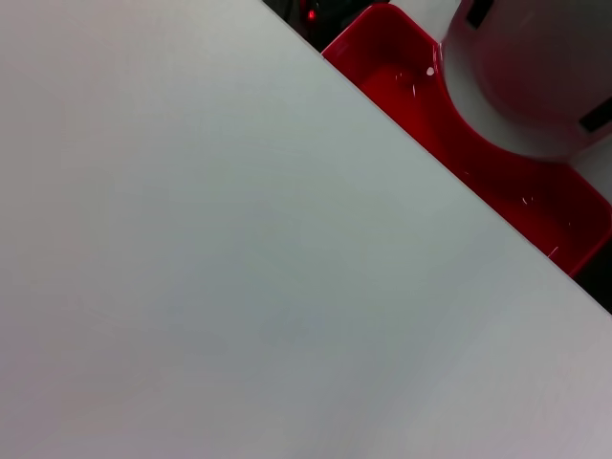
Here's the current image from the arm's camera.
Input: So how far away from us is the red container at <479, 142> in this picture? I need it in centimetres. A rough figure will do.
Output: Looks like 62 centimetres.
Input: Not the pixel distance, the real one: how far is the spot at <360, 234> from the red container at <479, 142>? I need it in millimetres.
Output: About 462 millimetres, straight-line.
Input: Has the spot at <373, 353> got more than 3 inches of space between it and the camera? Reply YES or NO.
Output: YES
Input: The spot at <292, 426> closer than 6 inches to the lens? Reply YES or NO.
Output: NO
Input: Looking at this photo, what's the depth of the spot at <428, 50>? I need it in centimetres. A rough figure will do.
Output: The spot at <428, 50> sits about 64 centimetres away.
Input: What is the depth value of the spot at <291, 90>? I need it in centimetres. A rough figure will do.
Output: I'd estimate 21 centimetres.
